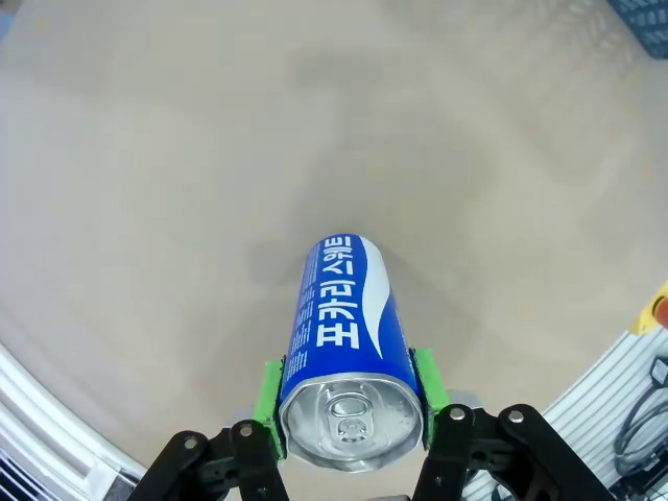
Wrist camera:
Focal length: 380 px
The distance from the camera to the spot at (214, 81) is 21 centimetres.
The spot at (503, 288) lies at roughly 26 centimetres from the camera.
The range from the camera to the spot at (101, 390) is 29 centimetres.
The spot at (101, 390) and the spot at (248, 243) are 22 centimetres apart.
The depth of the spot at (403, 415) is 12 centimetres.
